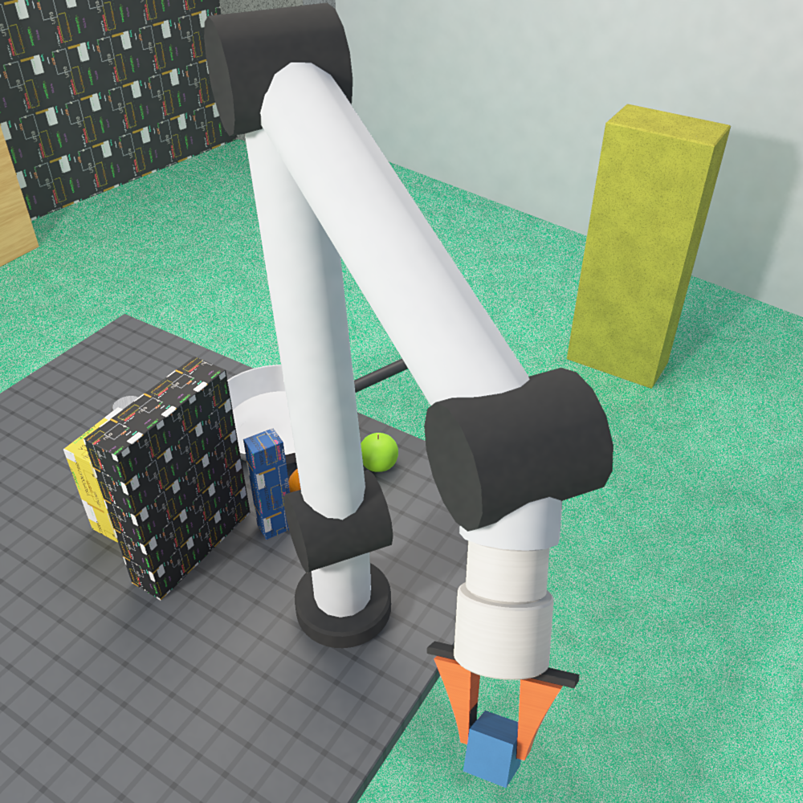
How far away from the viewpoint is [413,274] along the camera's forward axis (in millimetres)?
645

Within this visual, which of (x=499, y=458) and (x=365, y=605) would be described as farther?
(x=365, y=605)

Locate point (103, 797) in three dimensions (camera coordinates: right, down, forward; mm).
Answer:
(-345, 459, 954)

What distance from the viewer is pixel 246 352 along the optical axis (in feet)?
9.19

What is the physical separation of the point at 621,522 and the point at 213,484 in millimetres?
1374

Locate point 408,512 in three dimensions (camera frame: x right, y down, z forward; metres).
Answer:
(0.011, 0.174, 1.291)

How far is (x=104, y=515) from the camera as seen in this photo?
1.21 m

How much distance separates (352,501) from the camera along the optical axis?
0.98m

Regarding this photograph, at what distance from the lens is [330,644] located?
109.8 centimetres

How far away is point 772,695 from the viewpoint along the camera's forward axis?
6.026 feet

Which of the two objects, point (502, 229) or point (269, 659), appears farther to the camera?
point (502, 229)

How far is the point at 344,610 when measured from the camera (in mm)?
1094

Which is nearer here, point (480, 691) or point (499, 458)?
point (499, 458)

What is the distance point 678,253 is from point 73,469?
5.881ft

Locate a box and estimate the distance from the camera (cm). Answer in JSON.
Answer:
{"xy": [172, 474], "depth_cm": 108.5}

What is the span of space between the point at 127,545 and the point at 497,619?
670 mm

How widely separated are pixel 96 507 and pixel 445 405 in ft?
2.58

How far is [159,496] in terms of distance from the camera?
1077 mm
